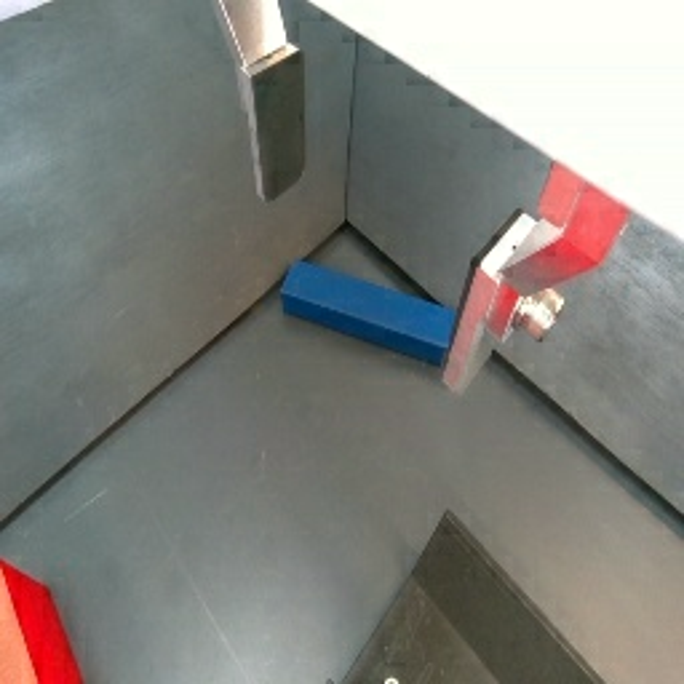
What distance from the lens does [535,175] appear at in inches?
12.69

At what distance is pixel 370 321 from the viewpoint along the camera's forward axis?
33.7 cm

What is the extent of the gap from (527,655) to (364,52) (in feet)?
1.275

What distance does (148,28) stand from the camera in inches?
12.17

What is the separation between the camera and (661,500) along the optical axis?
0.945ft

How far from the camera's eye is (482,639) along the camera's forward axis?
0.781ft

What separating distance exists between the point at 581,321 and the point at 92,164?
14.31 inches

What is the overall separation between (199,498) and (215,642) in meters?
0.072

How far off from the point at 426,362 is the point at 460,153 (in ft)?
0.446

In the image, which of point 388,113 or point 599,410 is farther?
point 388,113

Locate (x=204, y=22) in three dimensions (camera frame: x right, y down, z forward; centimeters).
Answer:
(-10.3, -19.2, 32.9)

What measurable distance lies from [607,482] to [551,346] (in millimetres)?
81

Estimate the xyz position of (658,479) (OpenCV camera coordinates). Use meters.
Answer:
(0.220, 0.069, 0.281)

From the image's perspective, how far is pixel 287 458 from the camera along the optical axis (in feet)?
1.002

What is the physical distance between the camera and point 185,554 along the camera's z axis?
0.901 ft

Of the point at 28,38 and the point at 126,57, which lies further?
the point at 126,57

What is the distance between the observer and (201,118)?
332 mm

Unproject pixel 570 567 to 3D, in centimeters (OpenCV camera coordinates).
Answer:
(15.3, 10.9, 26.9)

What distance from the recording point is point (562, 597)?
261mm

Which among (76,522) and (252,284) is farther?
(252,284)

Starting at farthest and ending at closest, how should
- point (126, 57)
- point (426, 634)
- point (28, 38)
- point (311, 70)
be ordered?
1. point (311, 70)
2. point (126, 57)
3. point (28, 38)
4. point (426, 634)

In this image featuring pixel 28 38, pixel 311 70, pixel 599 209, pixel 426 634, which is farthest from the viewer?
pixel 311 70

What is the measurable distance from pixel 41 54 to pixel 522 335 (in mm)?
373
